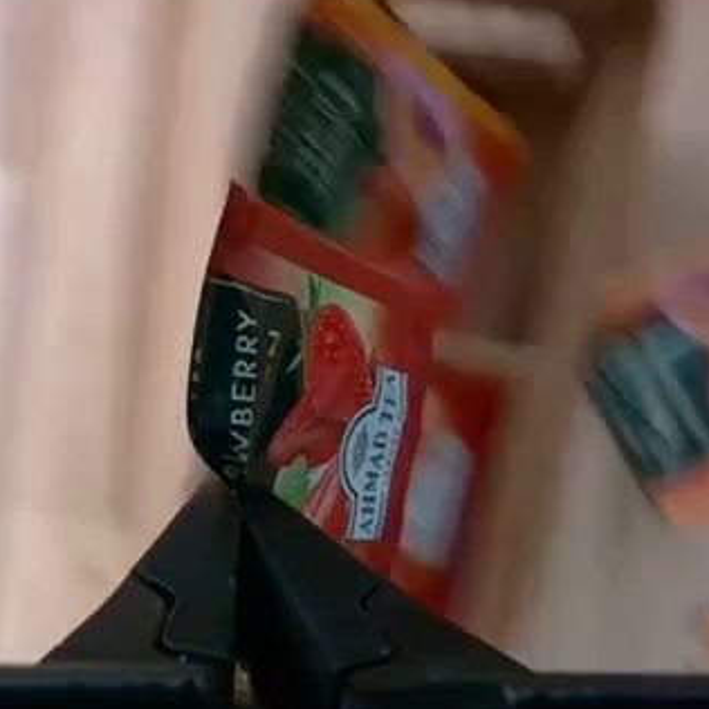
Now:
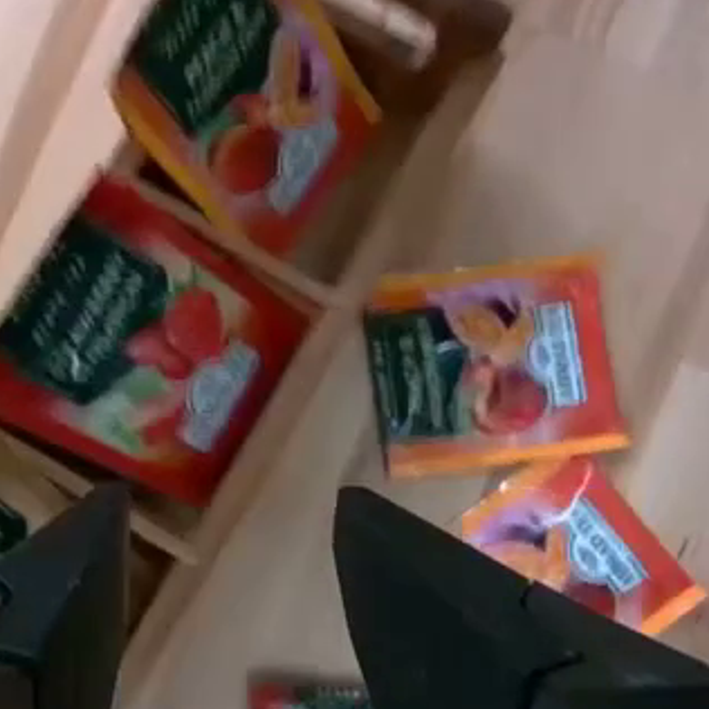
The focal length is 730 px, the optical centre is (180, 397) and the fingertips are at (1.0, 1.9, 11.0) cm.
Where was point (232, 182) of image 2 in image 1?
[375, 256]
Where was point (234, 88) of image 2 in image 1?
[353, 161]
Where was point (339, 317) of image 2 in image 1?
[552, 375]
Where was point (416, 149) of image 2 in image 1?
[575, 157]
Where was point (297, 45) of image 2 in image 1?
[406, 94]
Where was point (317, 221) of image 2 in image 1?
[485, 273]
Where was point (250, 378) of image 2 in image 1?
[462, 475]
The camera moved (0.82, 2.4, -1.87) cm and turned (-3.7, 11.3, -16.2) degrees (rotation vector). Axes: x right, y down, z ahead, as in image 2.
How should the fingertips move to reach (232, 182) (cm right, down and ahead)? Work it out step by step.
Match in image 1: (375, 256)
Lens distortion: small
With the camera's turn undone = (375, 256) rotated by (3.7, -11.3, 16.2) degrees = (267, 252)
Parallax in y = 252 - 182 = 70 px
Pixels from centre = 252 - 397 = -145 px
Depth = (focal length · move down - pixels from centre · move ahead) / parallax = (730 · 2.4 - (-145) · (-1.87)) / 70 = (1752 - 271.15) / 70 = 1480.85 / 70 = 21.2 cm
Right of the camera = (x - centre x) · depth / focal length = (232 - 180) · 21.2 / 730 = 1.5 cm
Down from the camera = (y - centre y) · depth / focal length = (182 - 397) · 21.2 / 730 = -6.2 cm
Offset = (right, down, depth) - fingertips = (1.5, -6.2, 21.2) - (1.0, 1.9, 11.0) = (0.5, -8.1, 10.2) cm
Is that point where the fingertips would close? no
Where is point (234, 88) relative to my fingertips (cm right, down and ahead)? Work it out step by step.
Match in image 1: (353, 161)
Lens distortion: small
With the camera's turn undone = (353, 161) rotated by (3.7, -11.3, 16.2) degrees = (274, 155)
Parallax in y = 155 - 88 = 67 px
Pixels from centre = 155 - 397 = -242 px
Depth = (focal length · move down - pixels from centre · move ahead) / parallax = (730 · 2.4 - (-242) · (-1.87)) / 67 = (1752 - 452.54) / 67 = 1299.46 / 67 = 19.4 cm
Right of the camera = (x - centre x) · depth / focal length = (234 - 180) · 19.4 / 730 = 1.4 cm
Down from the camera = (y - centre y) · depth / focal length = (88 - 397) · 19.4 / 730 = -8.2 cm
Offset = (right, down, depth) - fingertips = (1.4, -8.2, 19.4) - (1.0, 1.9, 11.0) = (0.4, -10.1, 8.4) cm
Is that point where the fingertips would close? no
